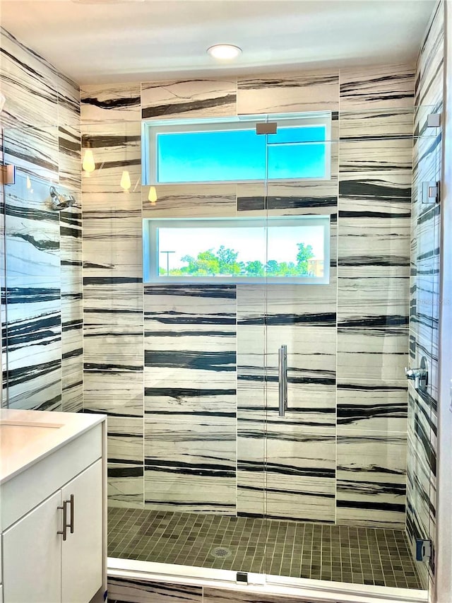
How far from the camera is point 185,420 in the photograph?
2451mm

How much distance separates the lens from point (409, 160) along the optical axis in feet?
6.89

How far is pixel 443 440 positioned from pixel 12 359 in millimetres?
1795

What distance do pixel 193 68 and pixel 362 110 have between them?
950mm

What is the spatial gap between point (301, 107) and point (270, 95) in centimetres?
18

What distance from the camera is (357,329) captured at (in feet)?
7.04

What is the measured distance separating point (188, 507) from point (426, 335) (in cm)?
136

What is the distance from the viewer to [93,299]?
2.50m

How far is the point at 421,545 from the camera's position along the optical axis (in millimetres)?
2064

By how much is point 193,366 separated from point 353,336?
76 cm

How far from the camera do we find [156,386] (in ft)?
8.09

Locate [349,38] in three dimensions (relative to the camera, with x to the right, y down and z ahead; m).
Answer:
(0.55, -1.16, 2.28)

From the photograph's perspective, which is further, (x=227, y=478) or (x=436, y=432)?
(x=227, y=478)

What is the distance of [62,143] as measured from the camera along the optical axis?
2521mm

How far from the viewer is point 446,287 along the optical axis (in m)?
1.91

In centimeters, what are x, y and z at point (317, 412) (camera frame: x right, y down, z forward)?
(39, 47, 220)

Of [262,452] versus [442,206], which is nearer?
[442,206]

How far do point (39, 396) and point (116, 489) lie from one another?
22.6 inches

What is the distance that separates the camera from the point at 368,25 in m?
2.16

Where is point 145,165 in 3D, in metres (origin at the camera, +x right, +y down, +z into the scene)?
(-0.39, -0.65, 2.48)

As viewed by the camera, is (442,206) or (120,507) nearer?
(442,206)
